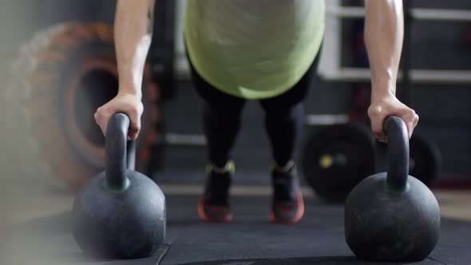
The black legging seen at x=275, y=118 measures 0.31 metres across.
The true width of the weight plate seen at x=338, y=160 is 0.44 metres.
